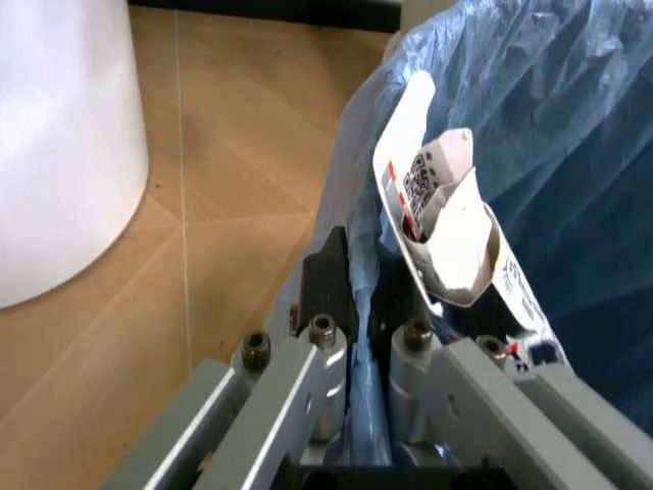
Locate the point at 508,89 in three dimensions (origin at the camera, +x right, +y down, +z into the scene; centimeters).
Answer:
(9.4, -6.1, 16.7)

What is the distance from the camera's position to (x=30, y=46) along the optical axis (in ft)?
0.830

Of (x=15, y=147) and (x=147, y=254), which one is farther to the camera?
(x=147, y=254)

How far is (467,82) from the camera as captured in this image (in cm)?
16.2

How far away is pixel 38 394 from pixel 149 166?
269 mm

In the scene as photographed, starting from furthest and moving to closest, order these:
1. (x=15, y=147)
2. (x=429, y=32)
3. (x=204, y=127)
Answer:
(x=204, y=127), (x=15, y=147), (x=429, y=32)

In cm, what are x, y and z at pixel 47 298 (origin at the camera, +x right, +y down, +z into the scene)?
(-33.8, 4.7, 39.2)

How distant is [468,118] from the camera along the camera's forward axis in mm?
174

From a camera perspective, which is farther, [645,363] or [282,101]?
[282,101]

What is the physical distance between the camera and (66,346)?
37.5cm

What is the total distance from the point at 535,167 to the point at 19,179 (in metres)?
0.419

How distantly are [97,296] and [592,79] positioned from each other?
49.7 centimetres

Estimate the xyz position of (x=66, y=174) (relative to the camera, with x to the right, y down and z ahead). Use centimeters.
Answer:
(-26.6, -5.6, 33.2)

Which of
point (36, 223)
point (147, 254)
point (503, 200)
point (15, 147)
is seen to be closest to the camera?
point (503, 200)

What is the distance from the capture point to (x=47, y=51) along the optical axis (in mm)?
265

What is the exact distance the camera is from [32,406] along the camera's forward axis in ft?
1.126

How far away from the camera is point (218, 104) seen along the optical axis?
1.992 ft

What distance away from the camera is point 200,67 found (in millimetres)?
639

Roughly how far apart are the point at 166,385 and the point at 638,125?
1.446 ft

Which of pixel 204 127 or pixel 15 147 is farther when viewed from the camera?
pixel 204 127

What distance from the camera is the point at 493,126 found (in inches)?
7.04

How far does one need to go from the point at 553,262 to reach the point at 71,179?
1.430 ft

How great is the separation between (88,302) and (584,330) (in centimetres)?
49.6
